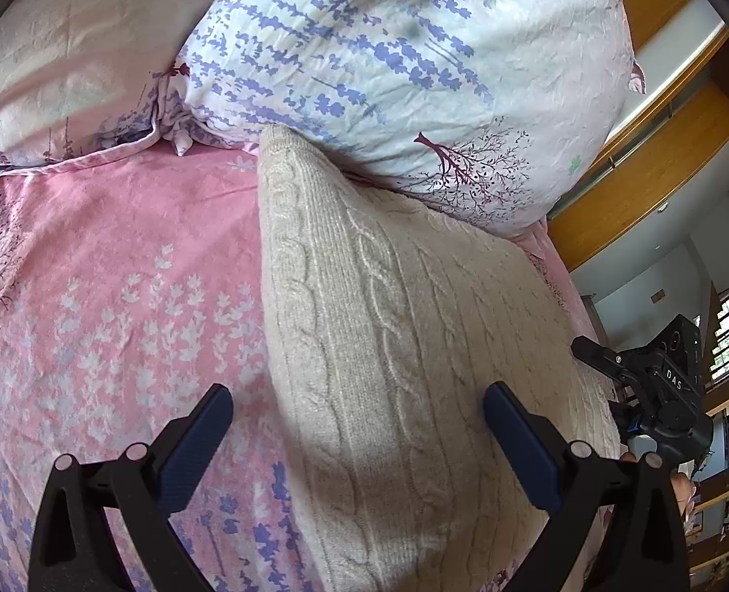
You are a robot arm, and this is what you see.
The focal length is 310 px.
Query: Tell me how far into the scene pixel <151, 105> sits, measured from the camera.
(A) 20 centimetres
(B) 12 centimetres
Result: B
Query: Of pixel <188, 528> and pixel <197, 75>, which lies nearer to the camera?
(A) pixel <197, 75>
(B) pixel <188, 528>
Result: B
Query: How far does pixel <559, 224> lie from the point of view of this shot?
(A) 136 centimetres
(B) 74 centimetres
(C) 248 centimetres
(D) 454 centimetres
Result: A
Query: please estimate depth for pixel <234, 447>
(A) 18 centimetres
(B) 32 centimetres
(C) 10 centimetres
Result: C
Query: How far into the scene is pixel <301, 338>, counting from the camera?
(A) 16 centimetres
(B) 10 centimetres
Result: B
